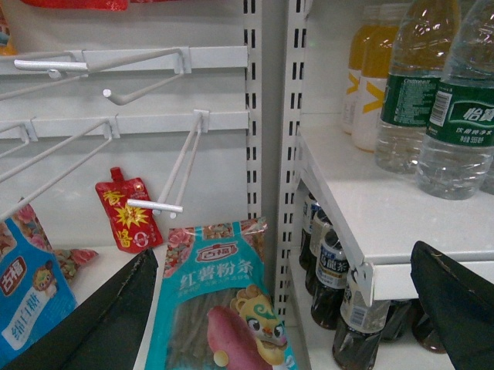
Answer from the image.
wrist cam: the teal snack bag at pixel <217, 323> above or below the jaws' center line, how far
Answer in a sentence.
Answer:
You need 0.293 m down.
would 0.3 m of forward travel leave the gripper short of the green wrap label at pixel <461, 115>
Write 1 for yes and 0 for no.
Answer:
0
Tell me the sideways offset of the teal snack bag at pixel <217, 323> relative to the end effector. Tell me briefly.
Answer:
Probably 0.057 m left.
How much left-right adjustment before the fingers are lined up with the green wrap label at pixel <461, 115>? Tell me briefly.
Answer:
0.185 m right.
